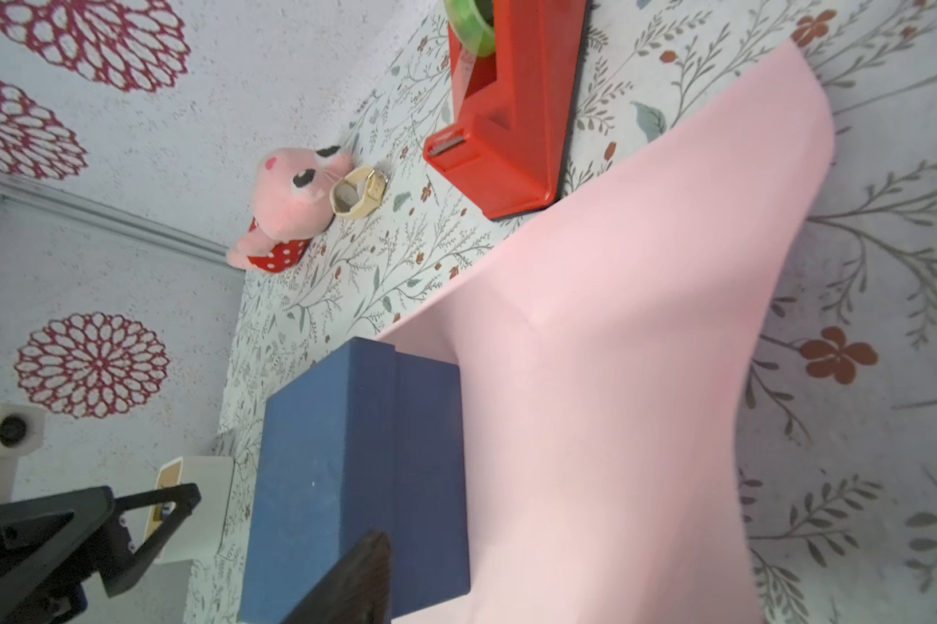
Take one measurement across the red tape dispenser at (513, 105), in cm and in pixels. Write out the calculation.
Real size ~ 7.1 cm
Opposite edges: (453, 97), (570, 114)
Size in the image = sqrt((570 - 453)**2 + (114 - 97)**2) = 118 px
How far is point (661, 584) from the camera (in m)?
0.15
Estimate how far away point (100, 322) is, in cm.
65.5
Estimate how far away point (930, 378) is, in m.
0.11
